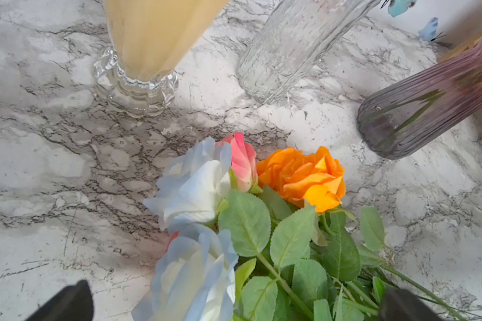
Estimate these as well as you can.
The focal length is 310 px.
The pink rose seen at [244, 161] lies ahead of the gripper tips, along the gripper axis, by 14.8 centimetres.
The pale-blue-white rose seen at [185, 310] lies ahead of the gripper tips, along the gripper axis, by 5.0 centimetres.
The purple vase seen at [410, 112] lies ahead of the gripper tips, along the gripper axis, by 31.0 centimetres.
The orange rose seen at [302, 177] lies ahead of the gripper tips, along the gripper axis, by 17.4 centimetres.
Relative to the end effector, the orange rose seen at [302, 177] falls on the right.
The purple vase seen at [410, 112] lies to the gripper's right.
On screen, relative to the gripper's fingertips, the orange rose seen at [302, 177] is higher.
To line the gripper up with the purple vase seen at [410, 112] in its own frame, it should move 23.2 centimetres to the right and 8.1 centimetres down.
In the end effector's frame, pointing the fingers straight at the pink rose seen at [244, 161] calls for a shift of 0.8 centimetres to the right and 4.8 centimetres down.
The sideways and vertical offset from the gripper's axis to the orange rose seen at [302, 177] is 6.3 centimetres to the right and 8.1 centimetres down.
